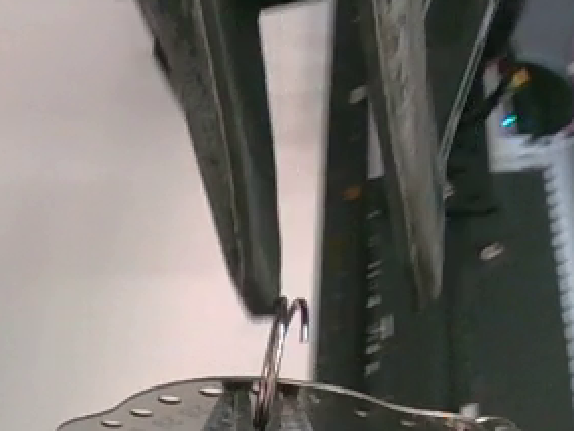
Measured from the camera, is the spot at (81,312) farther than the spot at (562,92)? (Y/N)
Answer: N
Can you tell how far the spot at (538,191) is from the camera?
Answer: ~582 millimetres
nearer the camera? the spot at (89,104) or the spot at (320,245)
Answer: the spot at (320,245)
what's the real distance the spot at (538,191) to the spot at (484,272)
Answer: ~77 millimetres
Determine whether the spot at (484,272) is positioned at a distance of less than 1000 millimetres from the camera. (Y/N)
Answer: Y
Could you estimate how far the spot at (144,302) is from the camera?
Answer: ~553 millimetres
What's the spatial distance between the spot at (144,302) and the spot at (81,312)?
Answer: ~40 millimetres
